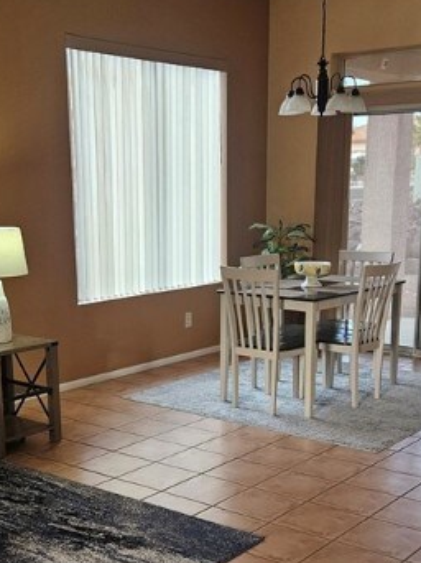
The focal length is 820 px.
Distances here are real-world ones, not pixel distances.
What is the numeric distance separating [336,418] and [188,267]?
2.21 m

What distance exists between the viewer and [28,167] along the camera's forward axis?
530 centimetres

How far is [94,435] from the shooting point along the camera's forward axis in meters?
4.63

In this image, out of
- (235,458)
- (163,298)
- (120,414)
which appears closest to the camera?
(235,458)

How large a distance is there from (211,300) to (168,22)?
7.02ft

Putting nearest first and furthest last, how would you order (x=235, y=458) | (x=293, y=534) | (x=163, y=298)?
1. (x=293, y=534)
2. (x=235, y=458)
3. (x=163, y=298)

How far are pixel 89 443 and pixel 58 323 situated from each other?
1.27 m

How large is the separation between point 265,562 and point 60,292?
2973mm

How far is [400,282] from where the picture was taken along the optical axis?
18.9ft

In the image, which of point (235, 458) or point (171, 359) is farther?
point (171, 359)

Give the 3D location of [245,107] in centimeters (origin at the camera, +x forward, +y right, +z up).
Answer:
(700, 29, 140)

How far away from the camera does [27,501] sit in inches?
142

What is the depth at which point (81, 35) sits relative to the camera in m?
5.57

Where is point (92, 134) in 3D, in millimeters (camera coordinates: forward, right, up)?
(5742, -799, 978)

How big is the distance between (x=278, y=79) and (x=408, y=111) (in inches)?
44.5

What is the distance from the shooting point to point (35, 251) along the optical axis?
17.6 ft

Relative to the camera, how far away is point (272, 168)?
722 cm

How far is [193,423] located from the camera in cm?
484

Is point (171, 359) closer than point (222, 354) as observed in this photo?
No

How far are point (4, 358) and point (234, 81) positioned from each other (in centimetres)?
341

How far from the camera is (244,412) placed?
509cm

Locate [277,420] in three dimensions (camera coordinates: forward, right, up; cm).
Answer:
(489, 40, -84)

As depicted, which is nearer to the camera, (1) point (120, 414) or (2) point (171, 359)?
(1) point (120, 414)
